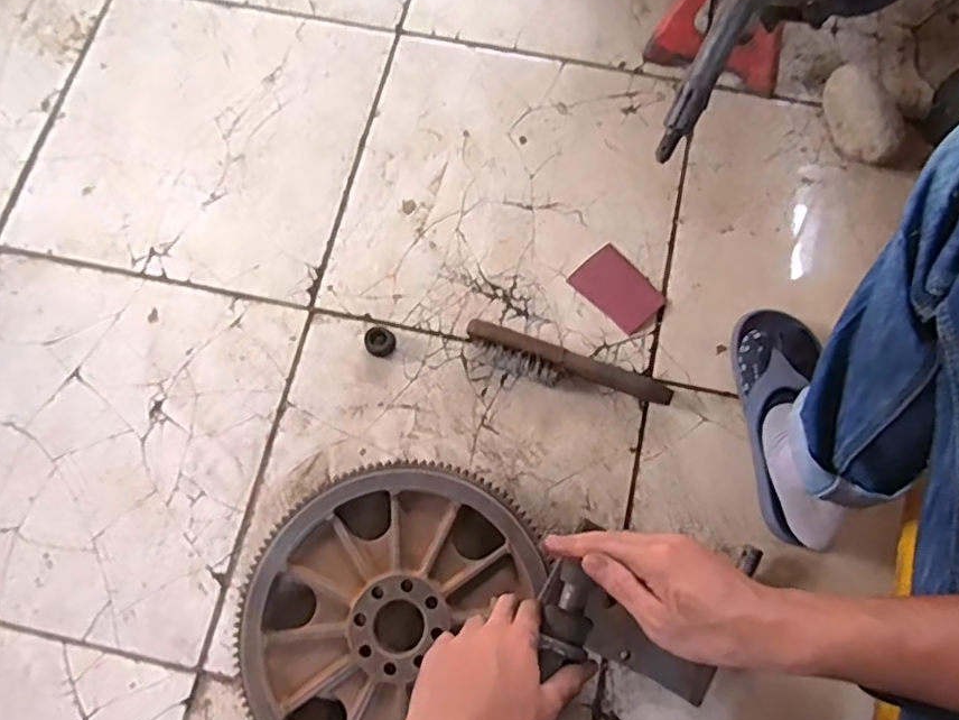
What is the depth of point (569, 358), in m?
0.70
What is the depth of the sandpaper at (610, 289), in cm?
75.1
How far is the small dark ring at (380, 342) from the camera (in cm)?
73.5
